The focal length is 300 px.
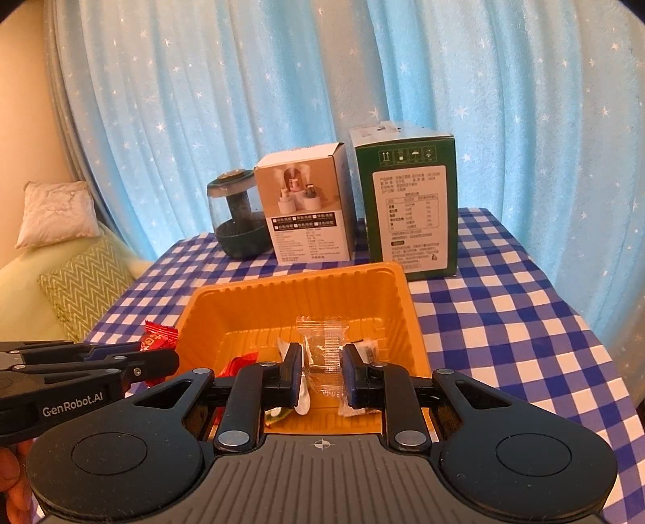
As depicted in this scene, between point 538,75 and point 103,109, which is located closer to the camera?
point 538,75

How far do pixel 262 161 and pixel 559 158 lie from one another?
2.109ft

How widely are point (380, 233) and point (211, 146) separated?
697mm

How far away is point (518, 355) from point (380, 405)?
0.284m

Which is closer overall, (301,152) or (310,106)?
(301,152)

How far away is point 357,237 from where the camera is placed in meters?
0.564

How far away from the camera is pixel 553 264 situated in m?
0.636

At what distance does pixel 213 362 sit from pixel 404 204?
32.0 centimetres

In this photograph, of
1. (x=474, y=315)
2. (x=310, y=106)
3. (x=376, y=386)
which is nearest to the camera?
(x=376, y=386)

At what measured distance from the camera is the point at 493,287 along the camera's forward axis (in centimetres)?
38.1

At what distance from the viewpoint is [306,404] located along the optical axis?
10.64 inches

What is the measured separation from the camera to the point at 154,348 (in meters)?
0.166

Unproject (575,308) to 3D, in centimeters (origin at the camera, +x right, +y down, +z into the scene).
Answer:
(73.2, 8.6, 63.9)

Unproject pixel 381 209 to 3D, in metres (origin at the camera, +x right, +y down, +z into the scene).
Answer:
(0.077, -0.090, 0.379)

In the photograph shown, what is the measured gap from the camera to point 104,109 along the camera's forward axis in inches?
33.89

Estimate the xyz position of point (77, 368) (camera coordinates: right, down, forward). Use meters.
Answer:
(-0.118, 0.043, 0.106)

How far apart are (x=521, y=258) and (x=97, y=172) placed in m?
1.604

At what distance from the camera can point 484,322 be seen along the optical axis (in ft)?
1.099

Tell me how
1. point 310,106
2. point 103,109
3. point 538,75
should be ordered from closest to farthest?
point 538,75 < point 310,106 < point 103,109

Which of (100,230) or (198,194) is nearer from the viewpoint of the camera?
(198,194)

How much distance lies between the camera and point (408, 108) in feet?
2.025

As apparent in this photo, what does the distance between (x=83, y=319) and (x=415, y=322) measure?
1252 millimetres

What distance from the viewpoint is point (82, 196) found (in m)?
1.072
